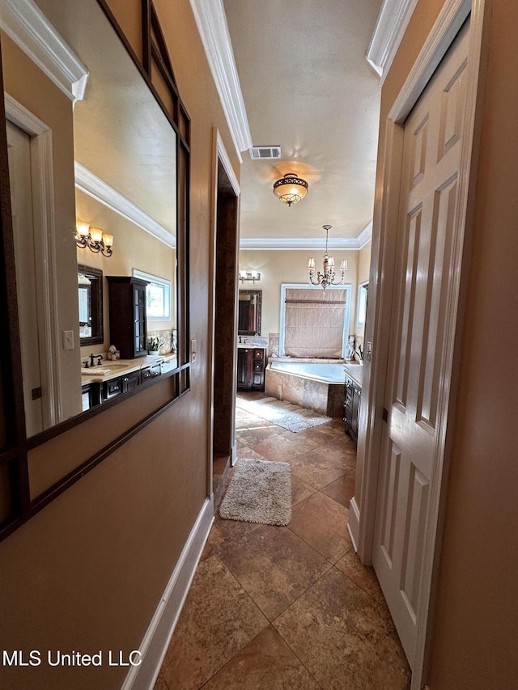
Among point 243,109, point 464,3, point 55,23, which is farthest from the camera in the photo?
point 243,109

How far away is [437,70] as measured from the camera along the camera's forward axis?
1.03 metres

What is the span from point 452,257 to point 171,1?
1.44 meters

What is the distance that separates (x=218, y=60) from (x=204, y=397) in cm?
196

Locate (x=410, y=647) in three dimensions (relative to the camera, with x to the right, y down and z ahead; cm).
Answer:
(62, 124, 108)

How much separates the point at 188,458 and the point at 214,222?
4.57ft

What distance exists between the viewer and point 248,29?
4.62 ft

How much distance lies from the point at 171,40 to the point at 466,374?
1.63 meters

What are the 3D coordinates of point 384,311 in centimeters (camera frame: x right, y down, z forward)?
(66, -17, 138)

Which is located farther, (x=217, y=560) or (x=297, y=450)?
(x=297, y=450)

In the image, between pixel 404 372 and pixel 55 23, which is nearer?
pixel 55 23

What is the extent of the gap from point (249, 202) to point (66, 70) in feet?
10.6

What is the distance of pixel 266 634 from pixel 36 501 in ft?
4.25

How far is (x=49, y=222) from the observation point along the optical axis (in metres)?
0.54

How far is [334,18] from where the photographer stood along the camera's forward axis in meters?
1.34

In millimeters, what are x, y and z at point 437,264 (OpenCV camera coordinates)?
(675, -306, 1000)

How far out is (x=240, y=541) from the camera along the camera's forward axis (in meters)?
1.69

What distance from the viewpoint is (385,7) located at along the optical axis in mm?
1248

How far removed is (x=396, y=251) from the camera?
1.35 meters

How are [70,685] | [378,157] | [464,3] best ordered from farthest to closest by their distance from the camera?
[378,157] → [464,3] → [70,685]

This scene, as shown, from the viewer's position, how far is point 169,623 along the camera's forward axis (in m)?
1.17

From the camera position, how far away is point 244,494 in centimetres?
212
